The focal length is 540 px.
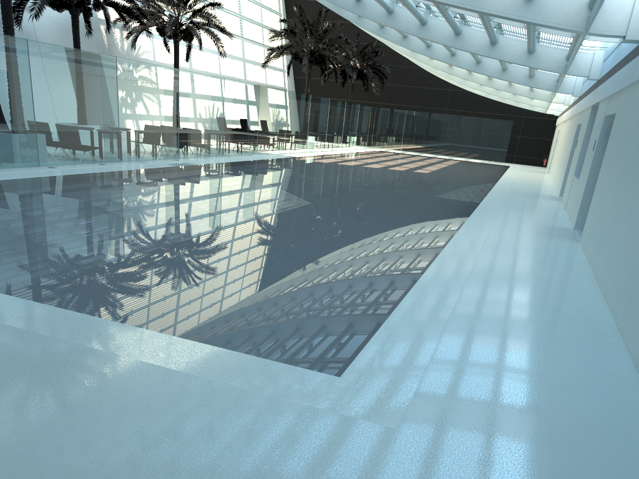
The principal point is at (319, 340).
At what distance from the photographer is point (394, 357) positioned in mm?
4421

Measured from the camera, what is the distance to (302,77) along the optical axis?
40099mm

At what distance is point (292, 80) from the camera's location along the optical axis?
132ft

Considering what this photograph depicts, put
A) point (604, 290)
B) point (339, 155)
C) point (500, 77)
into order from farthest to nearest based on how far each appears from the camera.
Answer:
point (339, 155) → point (500, 77) → point (604, 290)

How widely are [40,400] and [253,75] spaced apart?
35678 mm

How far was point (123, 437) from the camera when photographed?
9.73ft

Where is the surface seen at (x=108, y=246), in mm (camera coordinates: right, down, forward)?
(-2649, -1180, 6823)

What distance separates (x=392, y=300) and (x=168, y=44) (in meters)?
24.1

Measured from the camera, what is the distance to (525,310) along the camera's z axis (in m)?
5.84

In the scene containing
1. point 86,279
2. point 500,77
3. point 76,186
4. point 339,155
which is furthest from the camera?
point 339,155

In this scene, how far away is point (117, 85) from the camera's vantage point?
47.4 feet

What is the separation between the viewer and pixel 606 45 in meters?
13.4

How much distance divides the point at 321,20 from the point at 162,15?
8524 millimetres

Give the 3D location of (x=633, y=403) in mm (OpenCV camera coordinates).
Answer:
(2288, 461, 3970)

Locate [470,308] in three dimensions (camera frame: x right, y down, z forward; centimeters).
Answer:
(160, -34, 574)

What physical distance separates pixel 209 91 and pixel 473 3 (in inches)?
473

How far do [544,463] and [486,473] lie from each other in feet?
1.32

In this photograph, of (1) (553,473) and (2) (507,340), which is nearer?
(1) (553,473)

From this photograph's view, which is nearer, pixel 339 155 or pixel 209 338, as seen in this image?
pixel 209 338

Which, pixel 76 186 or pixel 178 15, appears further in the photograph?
pixel 178 15

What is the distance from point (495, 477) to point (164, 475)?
5.73ft

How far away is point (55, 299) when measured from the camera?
16.2 feet

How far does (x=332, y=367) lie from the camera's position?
13.7 ft
